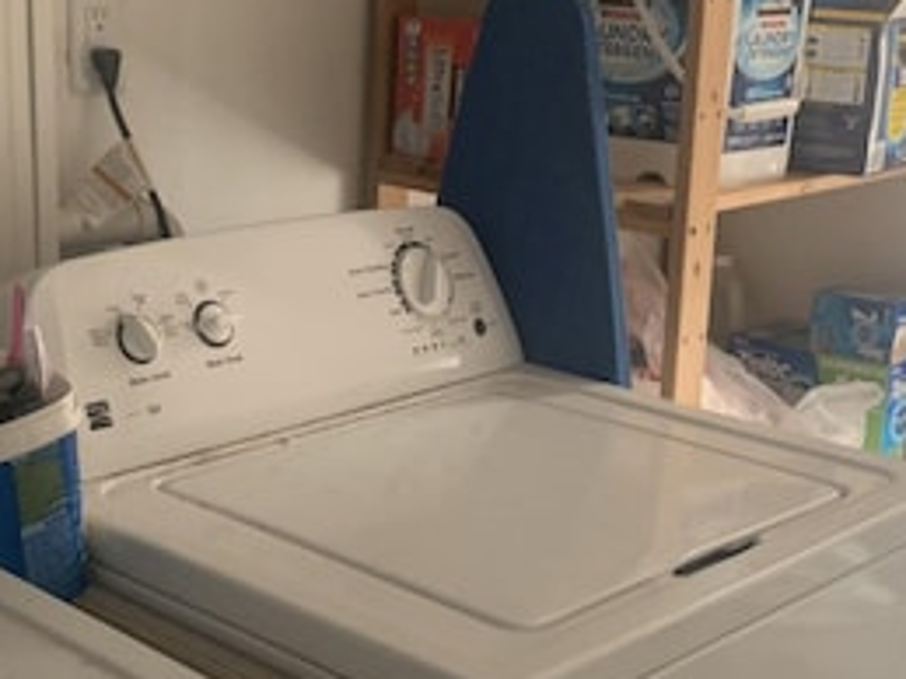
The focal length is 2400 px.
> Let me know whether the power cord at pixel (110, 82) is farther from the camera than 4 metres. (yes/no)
no
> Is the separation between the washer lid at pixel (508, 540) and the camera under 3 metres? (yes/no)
yes
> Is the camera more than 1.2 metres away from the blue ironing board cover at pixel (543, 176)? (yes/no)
yes
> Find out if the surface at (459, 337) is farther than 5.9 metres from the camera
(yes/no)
no
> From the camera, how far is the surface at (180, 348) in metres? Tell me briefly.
About 2.35 metres from the camera.
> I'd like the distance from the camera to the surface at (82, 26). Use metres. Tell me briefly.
About 2.69 metres.
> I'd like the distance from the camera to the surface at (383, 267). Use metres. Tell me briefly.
About 2.55 metres from the camera.
